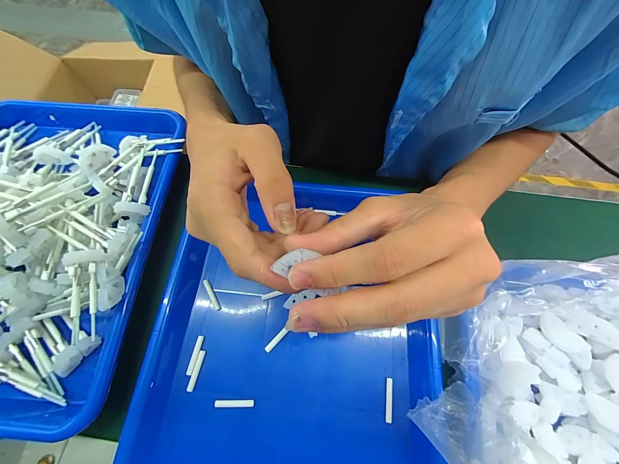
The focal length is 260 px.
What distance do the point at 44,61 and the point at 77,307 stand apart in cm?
133.7

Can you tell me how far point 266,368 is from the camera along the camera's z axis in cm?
24.3

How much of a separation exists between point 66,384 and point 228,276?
162mm

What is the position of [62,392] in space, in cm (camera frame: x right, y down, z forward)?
(-21.4, 13.9, 22.8)

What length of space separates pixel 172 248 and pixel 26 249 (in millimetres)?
113

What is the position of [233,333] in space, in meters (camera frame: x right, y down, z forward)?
(-0.074, 0.099, 0.257)

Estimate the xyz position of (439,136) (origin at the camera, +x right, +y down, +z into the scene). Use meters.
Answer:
(0.113, -0.082, 0.228)

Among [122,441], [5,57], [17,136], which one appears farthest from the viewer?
[5,57]

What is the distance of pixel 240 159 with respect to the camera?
0.544ft

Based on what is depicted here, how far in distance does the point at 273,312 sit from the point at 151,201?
16.9 cm

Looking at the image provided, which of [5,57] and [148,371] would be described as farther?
[5,57]

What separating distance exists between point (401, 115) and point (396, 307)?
0.150 metres

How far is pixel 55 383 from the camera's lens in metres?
0.231

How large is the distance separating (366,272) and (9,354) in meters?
0.322

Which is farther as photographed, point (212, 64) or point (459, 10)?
point (212, 64)

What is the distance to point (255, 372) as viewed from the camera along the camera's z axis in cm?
24.3

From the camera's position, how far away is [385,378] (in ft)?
0.786

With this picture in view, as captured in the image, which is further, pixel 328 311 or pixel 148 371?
pixel 148 371

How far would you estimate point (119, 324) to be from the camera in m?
0.232

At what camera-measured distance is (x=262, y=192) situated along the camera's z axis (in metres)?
0.150

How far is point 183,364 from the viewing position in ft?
0.793

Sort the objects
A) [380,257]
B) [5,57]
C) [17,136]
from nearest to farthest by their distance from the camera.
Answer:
[380,257], [17,136], [5,57]

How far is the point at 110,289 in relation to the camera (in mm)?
225
